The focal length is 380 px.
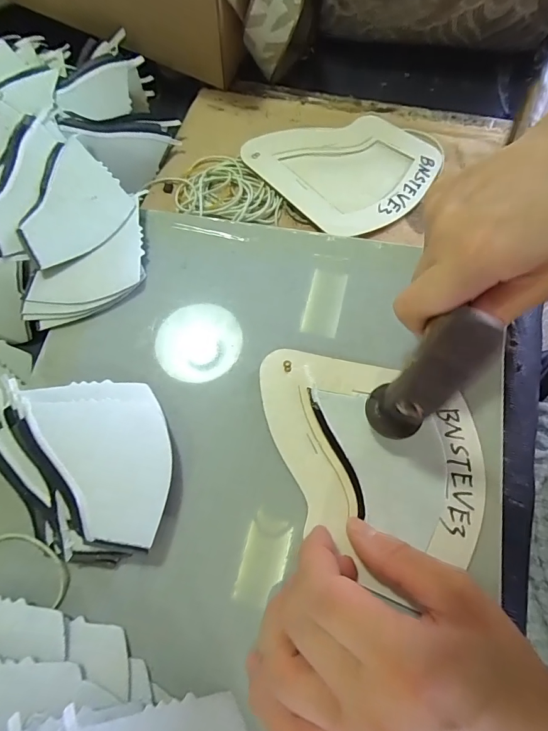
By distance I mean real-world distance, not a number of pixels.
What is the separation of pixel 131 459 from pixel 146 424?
0.070ft

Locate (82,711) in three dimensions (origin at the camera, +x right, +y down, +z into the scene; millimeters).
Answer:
(-80, 145, 161)

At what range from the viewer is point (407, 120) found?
0.326 metres

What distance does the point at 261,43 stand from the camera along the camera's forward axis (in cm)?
31.2

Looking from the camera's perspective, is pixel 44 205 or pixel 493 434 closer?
pixel 493 434

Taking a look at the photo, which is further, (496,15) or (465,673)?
(496,15)

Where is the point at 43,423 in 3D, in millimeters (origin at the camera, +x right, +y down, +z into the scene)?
(-124, 31, 206)

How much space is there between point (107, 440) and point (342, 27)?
0.432m

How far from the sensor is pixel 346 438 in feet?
0.723

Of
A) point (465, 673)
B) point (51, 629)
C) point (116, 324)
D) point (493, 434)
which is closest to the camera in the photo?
point (465, 673)

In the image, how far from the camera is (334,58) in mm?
377

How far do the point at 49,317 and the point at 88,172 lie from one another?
0.350 ft

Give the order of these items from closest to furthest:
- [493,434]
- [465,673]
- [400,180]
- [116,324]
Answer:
1. [465,673]
2. [493,434]
3. [116,324]
4. [400,180]

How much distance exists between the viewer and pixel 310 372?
0.233 metres

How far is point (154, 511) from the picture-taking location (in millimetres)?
198

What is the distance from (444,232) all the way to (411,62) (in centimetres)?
33.4

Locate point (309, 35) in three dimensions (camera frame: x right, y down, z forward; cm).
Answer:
(3.6, -33.2, 38.6)

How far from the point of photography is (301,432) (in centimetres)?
22.3

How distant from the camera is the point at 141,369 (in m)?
0.239

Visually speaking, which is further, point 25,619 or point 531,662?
point 25,619

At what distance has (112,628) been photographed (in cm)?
19.6

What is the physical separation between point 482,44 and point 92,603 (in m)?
0.546

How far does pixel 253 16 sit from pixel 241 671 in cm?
43.5
